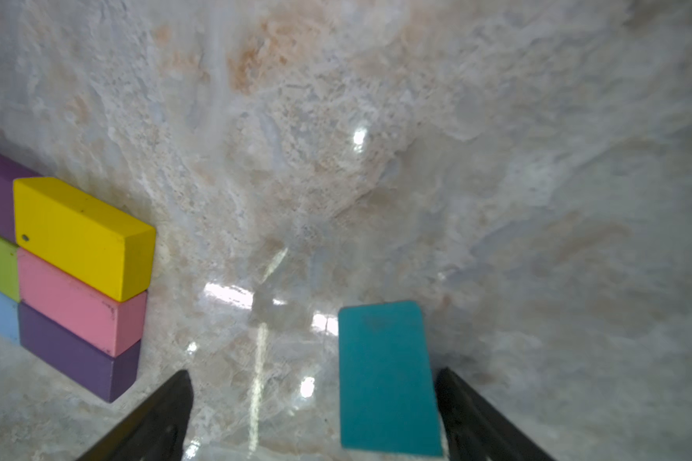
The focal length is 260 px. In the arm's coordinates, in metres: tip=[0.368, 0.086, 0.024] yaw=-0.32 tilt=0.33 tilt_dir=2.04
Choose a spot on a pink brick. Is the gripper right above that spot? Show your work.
Pink brick: at (104, 321)
Going straight down, the gripper lands at: (329, 356)
Gap right in the picture: about -0.100 m
Gap up in the picture: about 0.008 m
Picture right, in the arm's axes = (cos(yaw), sin(yaw)) = (cos(-0.32), sin(-0.32)) = (0.949, -0.315)
Picture up, in the arm's axes = (-sin(yaw), cos(yaw)) = (0.315, 0.949)
Move = gap right * picture right + gap up * picture up = -0.100 * (0.949, -0.315) + 0.008 * (0.315, 0.949) = (-0.092, 0.039) m
Target = tip + move = (0.368, 0.086) + (-0.092, 0.039) = (0.276, 0.125) m
Length of the move = sqrt((-0.092)^2 + 0.039^2) = 0.100 m
Lined up (within 0.02 m)? 0.100 >= 0.02, so no
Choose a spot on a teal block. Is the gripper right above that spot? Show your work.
Teal block: at (388, 399)
Going straight down, the gripper lands at: (329, 356)
Gap right in the picture: about 0.023 m
Gap up in the picture: about 0.007 m, after correcting for the viewing angle (in raw pixels, the point is below the landing spot)
Picture right, in the arm's axes = (cos(yaw), sin(yaw)) = (cos(-0.32), sin(-0.32)) = (0.949, -0.315)
Picture up, in the arm's axes = (-sin(yaw), cos(yaw)) = (0.315, 0.949)
Move = gap right * picture right + gap up * picture up = 0.023 * (0.949, -0.315) + 0.007 * (0.315, 0.949) = (0.024, -0.001) m
Target = tip + move = (0.368, 0.086) + (0.024, -0.001) = (0.392, 0.085) m
Length of the move = sqrt(0.024^2 + (-0.001)^2) = 0.024 m
Lined up (within 0.02 m)? 0.024 >= 0.02, so no
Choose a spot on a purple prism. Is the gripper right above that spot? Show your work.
Purple prism: at (107, 374)
Going straight down, the gripper lands at: (329, 356)
Gap right in the picture: about -0.106 m
Gap up in the picture: about -0.020 m
Picture right, in the arm's axes = (cos(yaw), sin(yaw)) = (cos(-0.32), sin(-0.32)) = (0.949, -0.315)
Picture up, in the arm's axes = (-sin(yaw), cos(yaw)) = (0.315, 0.949)
Move = gap right * picture right + gap up * picture up = -0.106 * (0.949, -0.315) + (-0.020) * (0.315, 0.949) = (-0.107, 0.014) m
Target = tip + move = (0.368, 0.086) + (-0.107, 0.014) = (0.261, 0.100) m
Length of the move = sqrt((-0.107)^2 + 0.014^2) = 0.108 m
Lined up (within 0.02 m)? 0.108 >= 0.02, so no
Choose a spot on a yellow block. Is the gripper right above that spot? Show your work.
Yellow block: at (70, 228)
Going straight down, the gripper lands at: (329, 356)
Gap right in the picture: about -0.107 m
Gap up in the picture: about 0.048 m
Picture right, in the arm's axes = (cos(yaw), sin(yaw)) = (cos(-0.32), sin(-0.32)) = (0.949, -0.315)
Picture up, in the arm's axes = (-sin(yaw), cos(yaw)) = (0.315, 0.949)
Move = gap right * picture right + gap up * picture up = -0.107 * (0.949, -0.315) + 0.048 * (0.315, 0.949) = (-0.086, 0.079) m
Target = tip + move = (0.368, 0.086) + (-0.086, 0.079) = (0.282, 0.165) m
Length of the move = sqrt((-0.086)^2 + 0.079^2) = 0.117 m
Lined up (within 0.02 m)? 0.117 >= 0.02, so no
